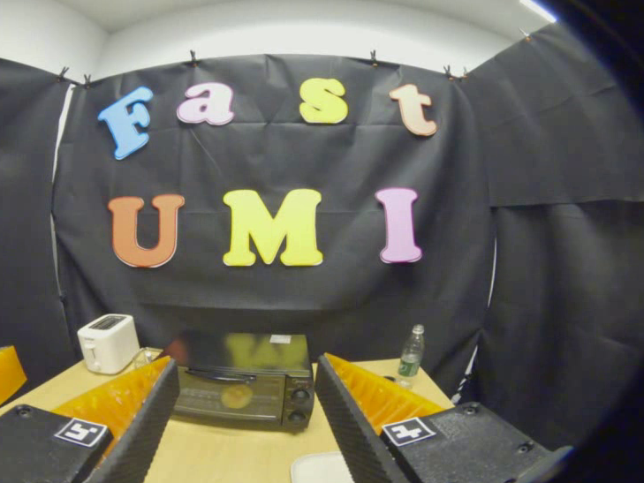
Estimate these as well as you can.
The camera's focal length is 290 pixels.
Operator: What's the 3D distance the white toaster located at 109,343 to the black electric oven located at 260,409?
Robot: 46.7 centimetres
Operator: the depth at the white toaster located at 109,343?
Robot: 56.1 centimetres
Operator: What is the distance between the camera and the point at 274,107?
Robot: 103.5 centimetres
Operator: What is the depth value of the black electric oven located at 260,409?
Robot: 48.6 centimetres
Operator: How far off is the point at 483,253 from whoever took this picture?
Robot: 105.9 centimetres
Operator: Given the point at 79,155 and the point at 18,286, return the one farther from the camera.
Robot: the point at 79,155
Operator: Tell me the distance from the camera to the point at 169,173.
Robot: 90.8 centimetres
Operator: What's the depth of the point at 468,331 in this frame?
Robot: 102.7 centimetres
